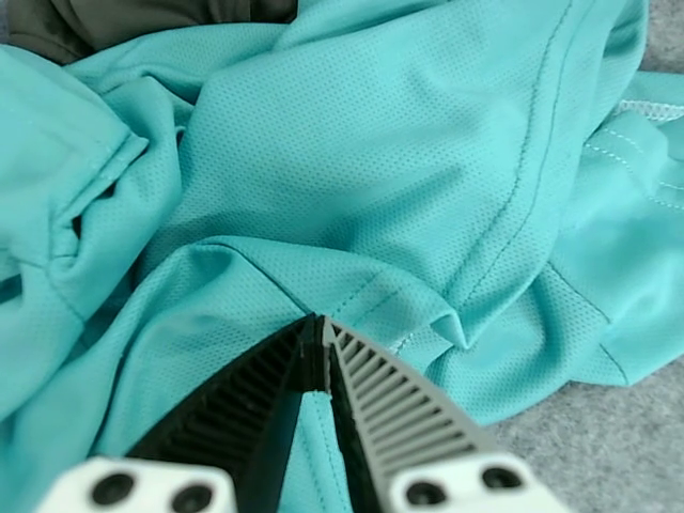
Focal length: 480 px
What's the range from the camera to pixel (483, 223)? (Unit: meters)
0.138
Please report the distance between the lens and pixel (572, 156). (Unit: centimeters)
14.5
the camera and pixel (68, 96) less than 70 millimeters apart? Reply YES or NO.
NO.
